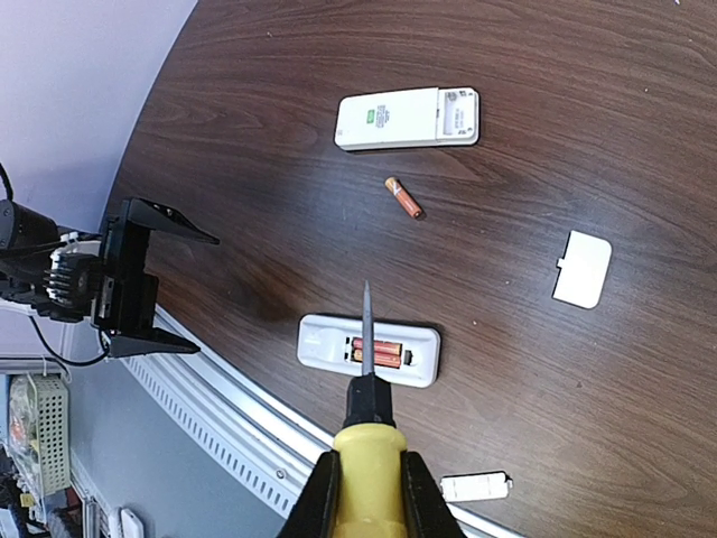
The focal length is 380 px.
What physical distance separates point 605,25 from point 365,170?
289 millimetres

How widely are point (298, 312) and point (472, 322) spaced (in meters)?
0.170

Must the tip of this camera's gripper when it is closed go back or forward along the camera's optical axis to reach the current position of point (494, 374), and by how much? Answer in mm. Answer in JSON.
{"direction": "forward", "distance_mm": 195}

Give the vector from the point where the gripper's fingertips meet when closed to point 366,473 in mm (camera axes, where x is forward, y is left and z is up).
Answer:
(-17, 1, 9)

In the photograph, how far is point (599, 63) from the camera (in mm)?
268

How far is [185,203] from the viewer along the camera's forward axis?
18.71 inches

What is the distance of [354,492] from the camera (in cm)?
7.0

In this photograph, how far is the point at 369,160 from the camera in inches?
14.12

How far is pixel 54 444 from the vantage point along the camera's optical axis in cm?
56.6

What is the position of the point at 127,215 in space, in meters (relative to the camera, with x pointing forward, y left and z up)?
(0.269, 0.195, 0.042)

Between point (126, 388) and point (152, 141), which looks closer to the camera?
point (126, 388)

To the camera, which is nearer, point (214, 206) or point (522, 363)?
point (522, 363)

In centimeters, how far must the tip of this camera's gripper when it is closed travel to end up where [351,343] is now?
23.0

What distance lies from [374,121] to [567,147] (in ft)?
0.579

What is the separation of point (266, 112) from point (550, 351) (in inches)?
15.81

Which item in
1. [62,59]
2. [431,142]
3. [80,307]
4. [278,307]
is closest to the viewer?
[80,307]

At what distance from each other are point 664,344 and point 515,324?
128 mm

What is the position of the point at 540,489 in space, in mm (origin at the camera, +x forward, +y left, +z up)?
(254, -146, -184)

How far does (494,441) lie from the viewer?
0.279 meters

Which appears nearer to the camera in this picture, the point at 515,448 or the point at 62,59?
the point at 515,448

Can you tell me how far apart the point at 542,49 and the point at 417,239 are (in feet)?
0.731

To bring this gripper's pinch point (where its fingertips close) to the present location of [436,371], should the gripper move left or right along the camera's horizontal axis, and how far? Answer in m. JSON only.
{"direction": "right", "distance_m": 0.057}

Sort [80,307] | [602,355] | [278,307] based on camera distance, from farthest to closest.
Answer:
[278,307] → [602,355] → [80,307]

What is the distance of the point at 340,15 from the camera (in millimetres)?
403

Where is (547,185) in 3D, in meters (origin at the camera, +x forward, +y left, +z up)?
(0.285, -0.151, 0.067)

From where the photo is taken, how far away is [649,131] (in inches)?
9.73

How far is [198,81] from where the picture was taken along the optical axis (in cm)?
50.8
